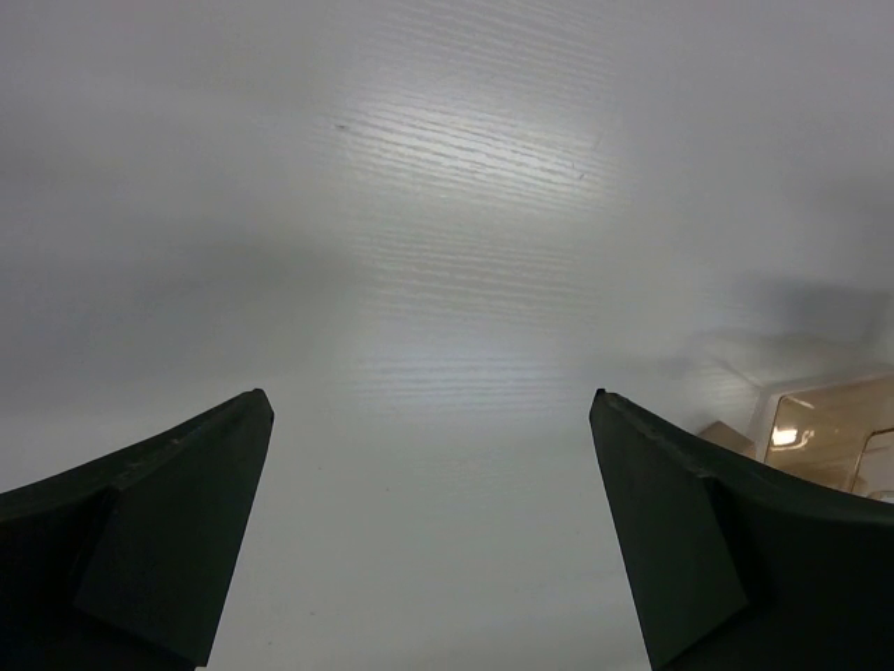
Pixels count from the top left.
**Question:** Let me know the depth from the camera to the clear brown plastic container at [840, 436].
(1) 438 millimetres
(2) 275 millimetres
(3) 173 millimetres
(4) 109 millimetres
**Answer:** (1)

